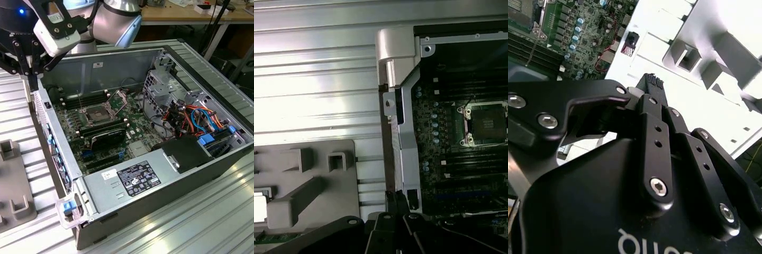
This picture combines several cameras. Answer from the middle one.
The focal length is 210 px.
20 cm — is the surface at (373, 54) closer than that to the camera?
No.
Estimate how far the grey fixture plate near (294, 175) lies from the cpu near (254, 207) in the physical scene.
About 8.1 cm.
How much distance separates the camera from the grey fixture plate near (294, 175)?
About 36.3 cm.
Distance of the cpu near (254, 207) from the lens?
About 34.8 cm.
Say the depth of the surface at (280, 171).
About 36.4 cm.
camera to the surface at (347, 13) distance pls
About 37.6 cm.
